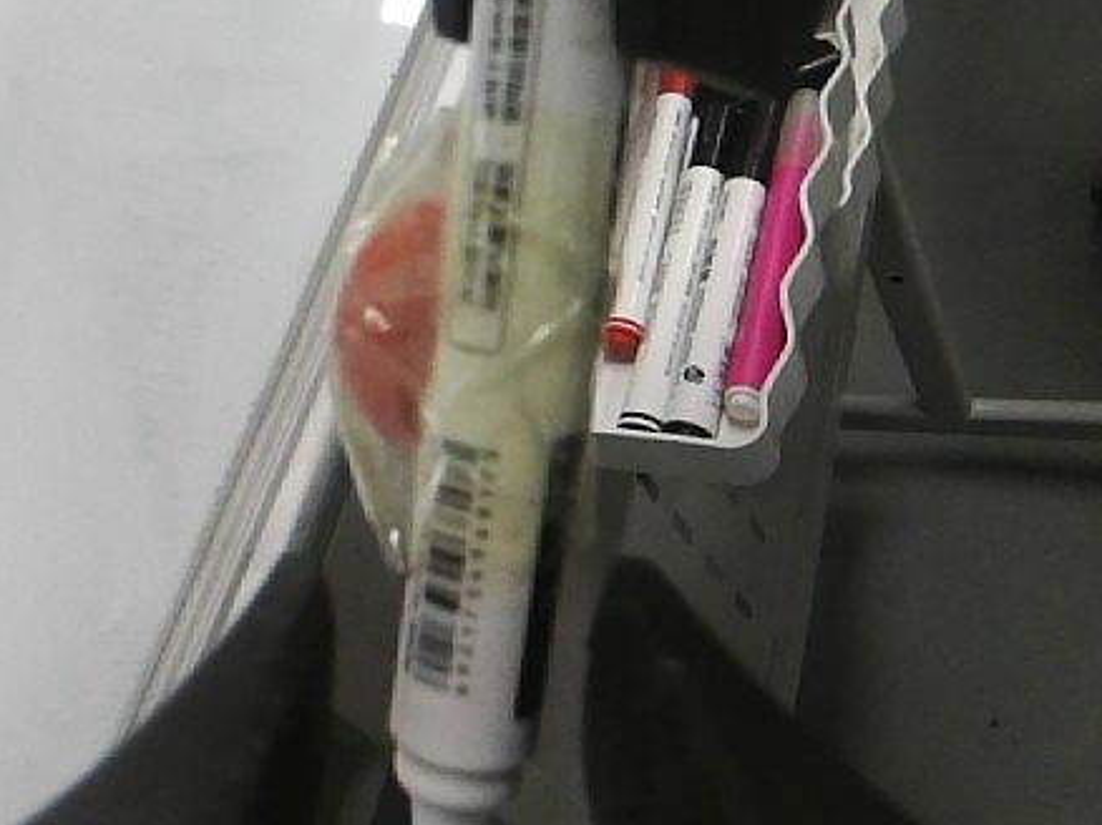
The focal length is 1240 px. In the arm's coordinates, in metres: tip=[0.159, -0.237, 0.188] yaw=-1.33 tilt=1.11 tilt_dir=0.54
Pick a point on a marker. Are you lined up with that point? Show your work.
Marker: pixel (670, 129)
Going straight down, the gripper lands at: (457, 644)
Gap right in the picture ≈ -0.038 m, after correcting for the viewing angle (in raw pixels, the point is right of the landing spot)
Gap up in the picture ≈ 0.295 m
Picture right, in the arm's axes = (cos(yaw), sin(yaw)) = (cos(-1.33), sin(-1.33)) = (0.238, -0.971)
Picture up, in the arm's axes = (-sin(yaw), cos(yaw)) = (0.971, 0.238)
Move = gap right × picture right + gap up × picture up = -0.038 × (0.238, -0.971) + 0.295 × (0.971, 0.238) = (0.277, 0.107) m
Goal = tip + move = (0.159, -0.237) + (0.277, 0.107) = (0.436, -0.130) m
Length of the move = √(0.277² + 0.107²) = 0.297 m
Lined up (within 0.02 m)? 0.297 ≥ 0.02, so no
